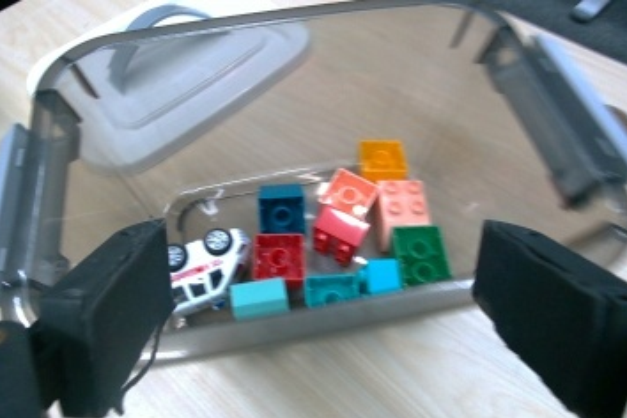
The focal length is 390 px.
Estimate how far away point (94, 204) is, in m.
0.203
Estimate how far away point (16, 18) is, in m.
0.407
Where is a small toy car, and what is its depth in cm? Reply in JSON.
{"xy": [206, 261], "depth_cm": 22.7}
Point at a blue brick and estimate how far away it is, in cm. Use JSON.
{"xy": [278, 197], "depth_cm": 25.9}
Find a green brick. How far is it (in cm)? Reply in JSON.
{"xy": [417, 247], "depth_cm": 25.0}
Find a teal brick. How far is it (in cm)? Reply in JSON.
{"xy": [328, 287], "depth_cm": 23.8}
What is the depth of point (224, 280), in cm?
22.5
